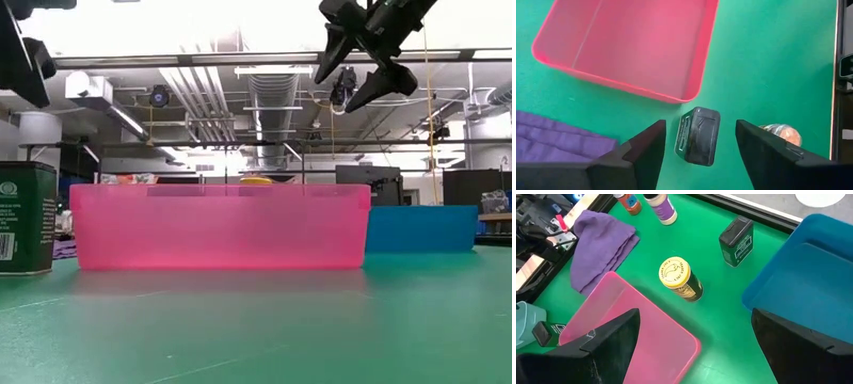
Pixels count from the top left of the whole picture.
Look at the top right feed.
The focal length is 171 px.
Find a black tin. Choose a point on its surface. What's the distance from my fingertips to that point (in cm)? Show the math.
Where the fingertips would meet: at (701, 126), depth ≈ 11.0 cm
Black tin: at (697, 135), depth ≈ 17.7 cm
Ahead = object depth − fingertip depth = 17.7 − 11.0 = 6.7 cm
Right of the fingertips ≈ 0.2 cm
Down from the fingertips ≈ 2.2 cm
Straight-line distance = √(ahead² + right² + down²) = √(6.7² + 0.2² + 2.2²) = 7.1 cm
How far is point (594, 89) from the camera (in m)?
0.245
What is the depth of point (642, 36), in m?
0.275
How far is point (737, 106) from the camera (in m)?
0.283
